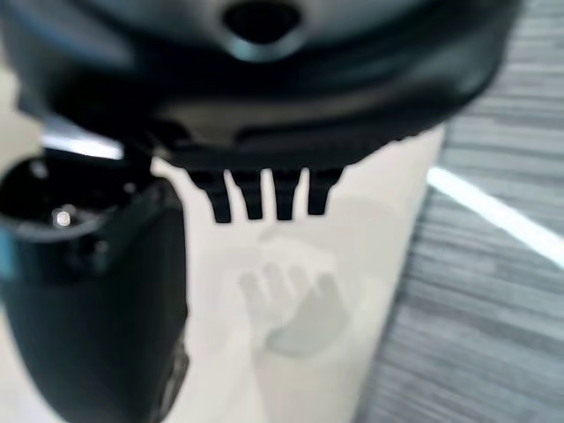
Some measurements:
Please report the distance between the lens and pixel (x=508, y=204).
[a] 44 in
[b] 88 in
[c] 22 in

[c]

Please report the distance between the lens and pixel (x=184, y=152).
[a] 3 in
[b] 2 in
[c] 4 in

[a]

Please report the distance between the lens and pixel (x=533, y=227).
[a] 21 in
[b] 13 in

[a]

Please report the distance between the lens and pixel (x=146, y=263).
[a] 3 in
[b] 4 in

[a]

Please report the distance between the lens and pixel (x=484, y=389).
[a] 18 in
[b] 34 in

[a]

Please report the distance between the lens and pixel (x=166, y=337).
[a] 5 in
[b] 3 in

[b]

